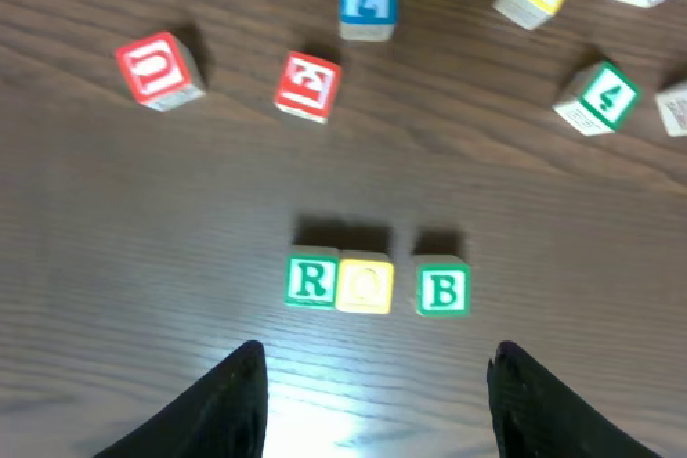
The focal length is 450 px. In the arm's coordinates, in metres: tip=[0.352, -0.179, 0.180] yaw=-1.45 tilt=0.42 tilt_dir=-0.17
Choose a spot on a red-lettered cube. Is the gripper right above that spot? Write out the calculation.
Red-lettered cube: pixel (158, 65)
Spot straight below the gripper: (337, 252)
Gap right in the image ≈ -0.096 m
Gap up in the image ≈ 0.100 m
Image right, in the arm's axes = (cos(yaw), sin(yaw)) = (cos(-1.45), sin(-1.45)) = (0.121, -0.993)
Image up, in the arm's axes = (-sin(yaw), cos(yaw)) = (0.993, 0.121)
Move = gap right × image right + gap up × image up = -0.096 × (0.121, -0.993) + 0.100 × (0.993, 0.121) = (0.088, 0.107) m
Goal = tip + move = (0.352, -0.179) + (0.088, 0.107) = (0.440, -0.072) m
Distance to move = √(0.088² + 0.107²) = 0.139 m
Lined up (within 0.02 m)? 0.139 ≥ 0.02, so no
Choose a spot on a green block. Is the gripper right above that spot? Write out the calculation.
Green block: pixel (311, 266)
Spot straight below the gripper: (337, 252)
Gap right in the image ≈ -0.015 m
Gap up in the image ≈ -0.007 m
Image right, in the arm's axes = (cos(yaw), sin(yaw)) = (cos(-1.45), sin(-1.45)) = (0.121, -0.993)
Image up, in the arm's axes = (-sin(yaw), cos(yaw)) = (0.993, 0.121)
Move = gap right × image right + gap up × image up = -0.015 × (0.121, -0.993) + (-0.007) × (0.993, 0.121) = (-0.009, 0.014) m
Goal = tip + move = (0.352, -0.179) + (-0.009, 0.014) = (0.343, -0.165) m
Distance to move = √((-0.009)² + 0.014²) = 0.017 m
Lined up (within 0.02 m)? 0.017 < 0.02, so yes
